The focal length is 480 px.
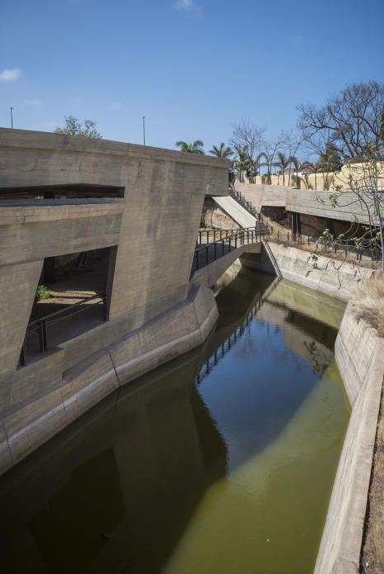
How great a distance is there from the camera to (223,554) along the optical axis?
850 cm

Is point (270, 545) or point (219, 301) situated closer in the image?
point (270, 545)

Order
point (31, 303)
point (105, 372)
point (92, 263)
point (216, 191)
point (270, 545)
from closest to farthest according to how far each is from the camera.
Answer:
point (270, 545)
point (31, 303)
point (105, 372)
point (216, 191)
point (92, 263)

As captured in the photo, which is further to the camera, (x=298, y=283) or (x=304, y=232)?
(x=304, y=232)

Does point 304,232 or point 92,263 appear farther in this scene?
point 304,232

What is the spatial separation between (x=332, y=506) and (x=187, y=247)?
10.7 metres

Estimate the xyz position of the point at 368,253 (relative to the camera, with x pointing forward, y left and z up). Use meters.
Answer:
(27.73, -10.31, 1.98)

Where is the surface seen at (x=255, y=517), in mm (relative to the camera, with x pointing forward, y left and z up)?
(9456, -1260, -4594)

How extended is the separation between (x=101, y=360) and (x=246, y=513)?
20.7 ft

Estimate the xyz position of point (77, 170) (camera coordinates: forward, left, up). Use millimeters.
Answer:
(12036, 2900, 2954)

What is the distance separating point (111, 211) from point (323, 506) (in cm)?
890

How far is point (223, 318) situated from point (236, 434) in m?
11.3

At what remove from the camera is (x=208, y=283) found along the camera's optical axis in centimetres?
2314

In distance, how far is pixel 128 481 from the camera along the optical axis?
10.7 m

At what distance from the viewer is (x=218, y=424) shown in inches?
517

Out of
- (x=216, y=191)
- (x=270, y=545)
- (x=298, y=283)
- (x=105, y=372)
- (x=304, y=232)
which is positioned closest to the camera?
(x=270, y=545)

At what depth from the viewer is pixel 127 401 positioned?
14.3 meters

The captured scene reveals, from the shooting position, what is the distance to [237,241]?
33.2 m

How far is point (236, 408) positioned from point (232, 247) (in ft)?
56.1

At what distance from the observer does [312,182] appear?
40.3 meters

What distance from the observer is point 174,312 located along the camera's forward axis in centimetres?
1748

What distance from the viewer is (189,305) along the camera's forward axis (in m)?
18.5

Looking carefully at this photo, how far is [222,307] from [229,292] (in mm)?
3736
